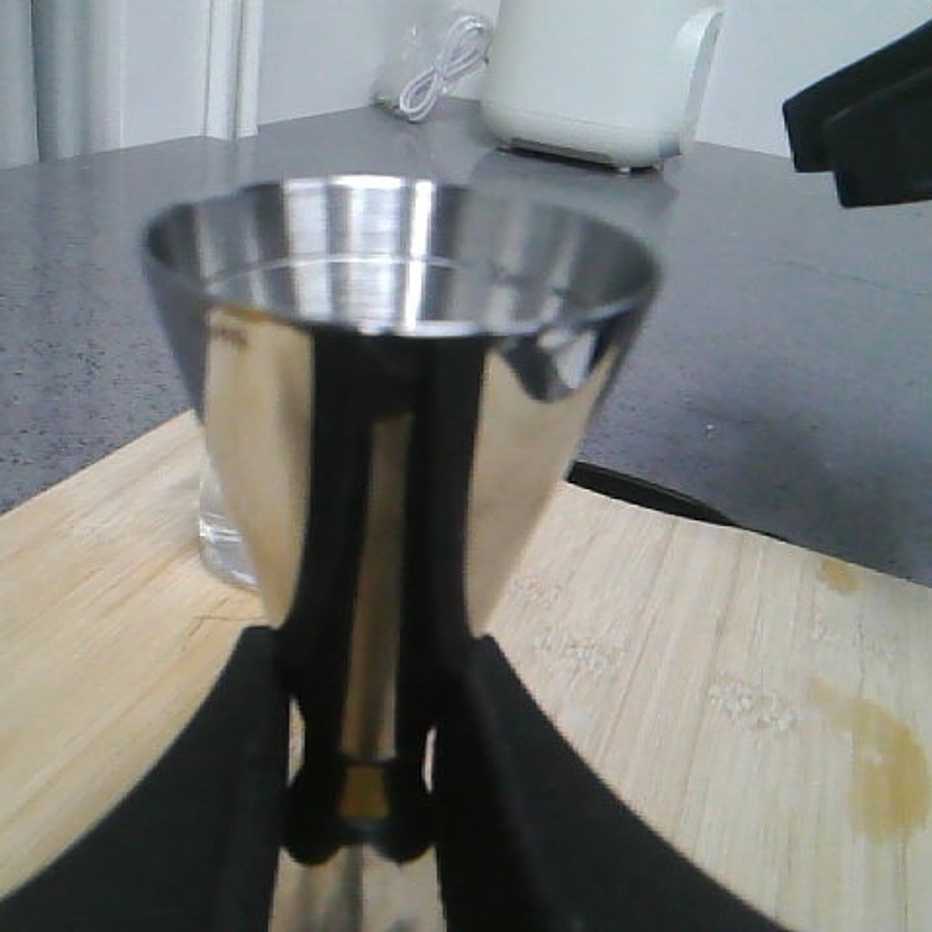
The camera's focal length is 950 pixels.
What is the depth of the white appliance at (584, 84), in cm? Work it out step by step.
Real size ≈ 20.5 cm
Endpoints: (486, 84), (705, 84)
Size in pixels = 705 − 486 = 219 px
Depth = focal length × real size ÷ size in pixels = 950 × 20.5 ÷ 219 = 88.9 cm
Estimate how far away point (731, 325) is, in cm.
54.4
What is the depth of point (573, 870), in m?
0.066
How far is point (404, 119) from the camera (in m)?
1.062
